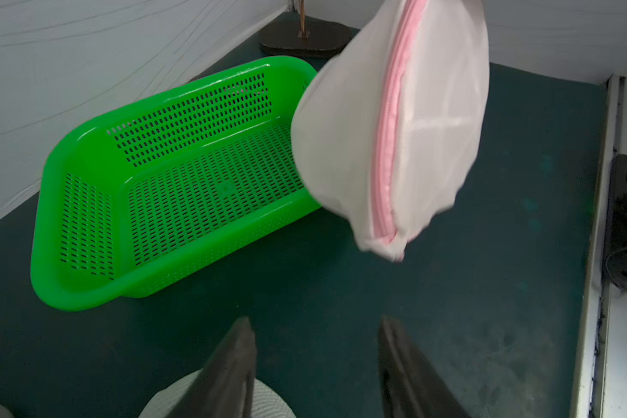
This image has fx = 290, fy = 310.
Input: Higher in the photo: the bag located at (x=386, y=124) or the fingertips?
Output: In the photo, the bag located at (x=386, y=124) appears higher than the fingertips.
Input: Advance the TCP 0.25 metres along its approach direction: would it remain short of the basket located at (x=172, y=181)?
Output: yes
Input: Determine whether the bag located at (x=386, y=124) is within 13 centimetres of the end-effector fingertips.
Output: yes
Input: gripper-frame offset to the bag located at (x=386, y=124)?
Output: The fingertips will meet the bag located at (x=386, y=124) after a gripper-frame move of 0.029 metres to the right, 0.050 metres up and 0.055 metres forward.
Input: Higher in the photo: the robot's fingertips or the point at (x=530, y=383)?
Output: The robot's fingertips are higher in the photo.
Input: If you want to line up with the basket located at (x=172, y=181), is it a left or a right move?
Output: Confirmed: left.
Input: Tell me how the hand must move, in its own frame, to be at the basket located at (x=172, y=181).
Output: The gripper should go 0.222 metres to the left, 0.123 metres down and 0.325 metres forward.
